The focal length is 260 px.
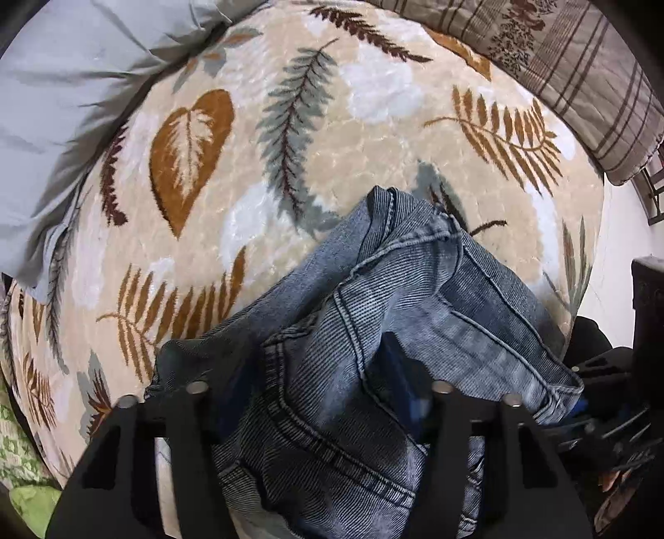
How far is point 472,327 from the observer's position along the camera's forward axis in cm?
13.0

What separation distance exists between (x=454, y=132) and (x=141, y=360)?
0.350 meters

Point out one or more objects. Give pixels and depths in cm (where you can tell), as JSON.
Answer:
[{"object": "striped brown cushion", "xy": [581, 62]}, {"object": "grey pillow", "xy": [62, 104]}, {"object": "leaf-patterned blanket", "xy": [291, 125], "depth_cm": 20.3}]

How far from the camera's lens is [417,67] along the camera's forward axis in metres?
0.197

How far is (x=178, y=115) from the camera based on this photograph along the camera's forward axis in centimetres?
22.2

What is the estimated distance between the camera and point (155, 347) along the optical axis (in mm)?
183

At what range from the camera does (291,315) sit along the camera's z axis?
141 millimetres

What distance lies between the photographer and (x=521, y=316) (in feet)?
0.406

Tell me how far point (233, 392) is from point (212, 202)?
0.172 m

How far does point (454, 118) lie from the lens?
18.2 centimetres

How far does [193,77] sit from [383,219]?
315mm

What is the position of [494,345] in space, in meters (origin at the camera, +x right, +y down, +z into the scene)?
(0.105, 0.045, 0.122)

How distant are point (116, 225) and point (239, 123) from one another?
17.0 centimetres

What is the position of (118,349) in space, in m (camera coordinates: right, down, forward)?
(-0.199, 0.078, 0.185)

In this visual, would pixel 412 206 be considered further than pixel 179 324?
No

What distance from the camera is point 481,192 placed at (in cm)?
16.9

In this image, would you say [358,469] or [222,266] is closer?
[358,469]
